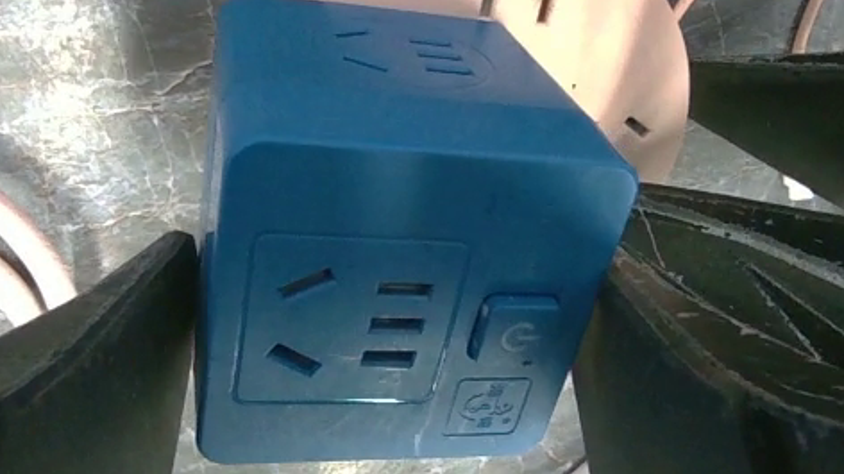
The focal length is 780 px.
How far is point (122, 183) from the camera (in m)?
0.189
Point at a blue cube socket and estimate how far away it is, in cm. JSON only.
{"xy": [424, 188], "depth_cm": 10.1}
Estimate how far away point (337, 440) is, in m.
0.121
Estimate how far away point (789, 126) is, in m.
0.183
